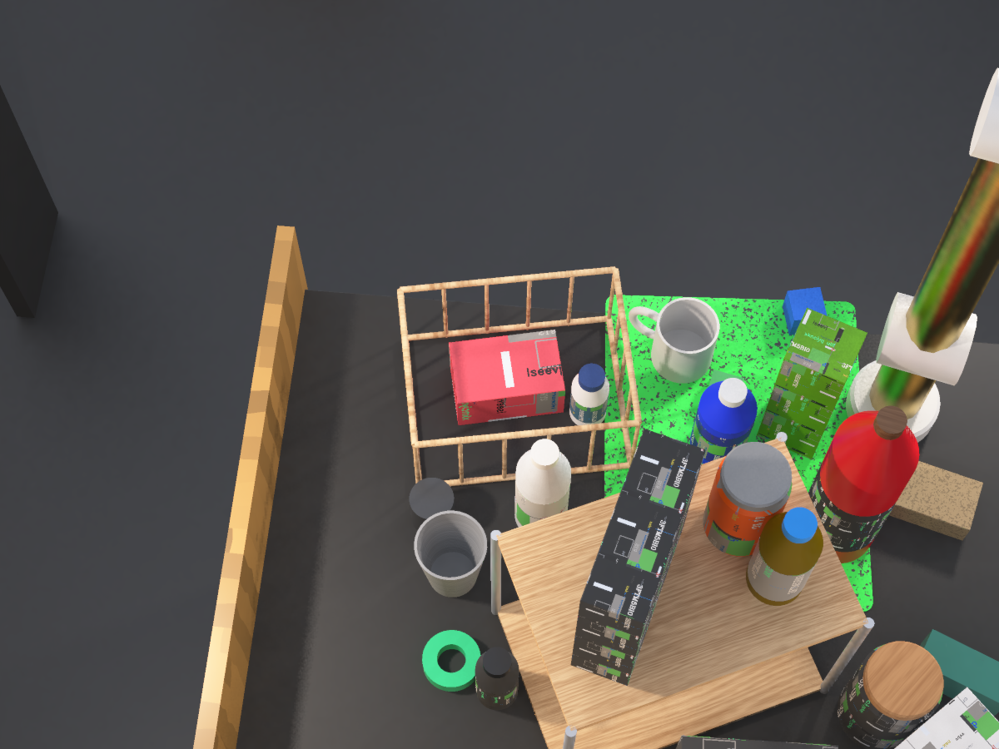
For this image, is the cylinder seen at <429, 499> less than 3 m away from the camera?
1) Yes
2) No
1
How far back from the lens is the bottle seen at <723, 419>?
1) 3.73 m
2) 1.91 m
2
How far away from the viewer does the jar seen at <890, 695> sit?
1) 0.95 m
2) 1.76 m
2
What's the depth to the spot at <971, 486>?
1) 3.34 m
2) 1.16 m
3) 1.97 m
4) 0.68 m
3
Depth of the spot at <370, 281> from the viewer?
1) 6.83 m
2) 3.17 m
2
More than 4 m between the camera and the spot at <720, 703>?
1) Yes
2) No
2
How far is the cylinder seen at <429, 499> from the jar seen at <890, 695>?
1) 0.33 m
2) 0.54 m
2
